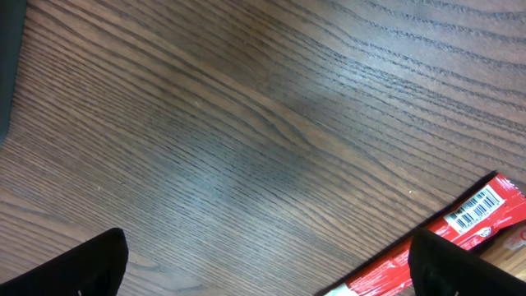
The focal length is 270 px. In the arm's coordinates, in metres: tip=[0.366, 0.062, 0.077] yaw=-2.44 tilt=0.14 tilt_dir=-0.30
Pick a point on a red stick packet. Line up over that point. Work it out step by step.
Red stick packet: at (491, 210)
Where the gripper would land: (272, 158)
Error right in the image ≈ 0.140 m
Error up in the image ≈ -0.028 m
Image right, in the arm's axes = (cos(yaw), sin(yaw)) = (cos(-2.44), sin(-2.44)) = (-0.764, -0.645)
Image up, in the arm's axes = (-sin(yaw), cos(yaw)) = (0.645, -0.764)
Move = error right × image right + error up × image up = 0.140 × (-0.764, -0.645) + (-0.028) × (0.645, -0.764) = (-0.125, -0.069) m
New position = tip + move = (0.366, 0.062) + (-0.125, -0.069) = (0.241, -0.007) m
Distance to move = √((-0.125)² + (-0.069)²) = 0.143 m
Lined up already (within 0.02 m)? 0.143 ≥ 0.02, so no
